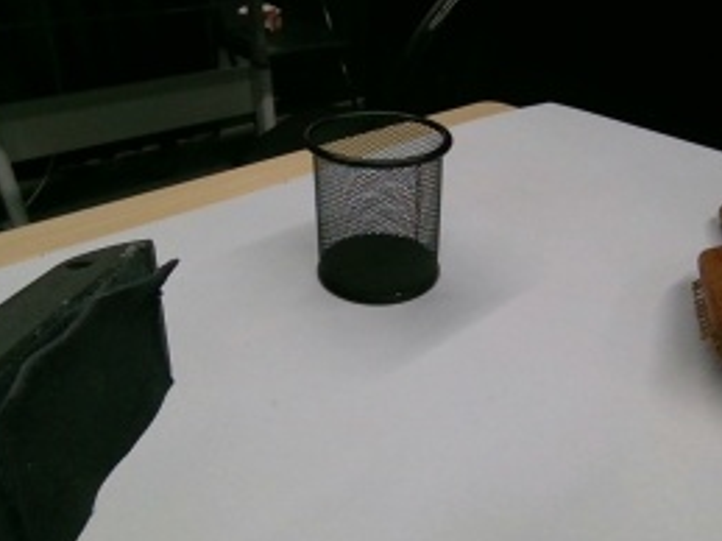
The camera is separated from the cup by 0.351 m.
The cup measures 0.075 m across.
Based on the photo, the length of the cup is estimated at 0.127 m.
